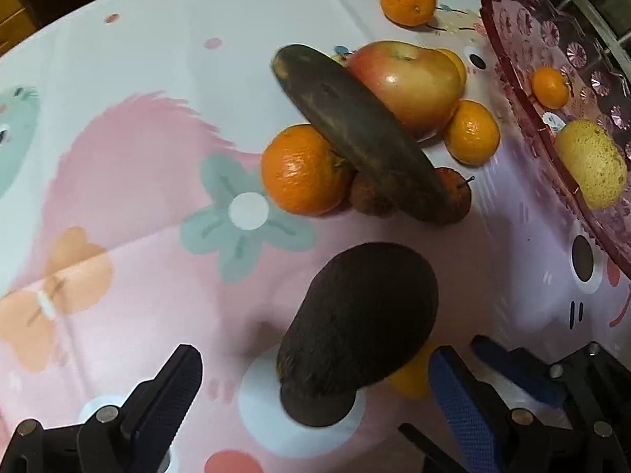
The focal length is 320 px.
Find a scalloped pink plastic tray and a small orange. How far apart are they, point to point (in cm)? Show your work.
Scalloped pink plastic tray: pixel (530, 35), depth ~ 18.7 cm
Small orange: pixel (306, 178), depth ~ 13.7 cm
Offset across the image ~ 27.4 cm
Depth offset = 18.7 - 13.7 = 5.0 cm
Straight-line distance = sqrt(offset across the image**2 + depth offset**2) = sqrt(27.4**2 + 5.0**2) = 27.9 cm
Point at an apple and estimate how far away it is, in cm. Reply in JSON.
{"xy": [417, 83], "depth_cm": 13.2}
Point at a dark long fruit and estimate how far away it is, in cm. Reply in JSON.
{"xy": [334, 101], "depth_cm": 11.7}
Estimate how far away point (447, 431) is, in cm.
16.9
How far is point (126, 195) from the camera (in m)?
0.16
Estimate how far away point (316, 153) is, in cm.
13.4
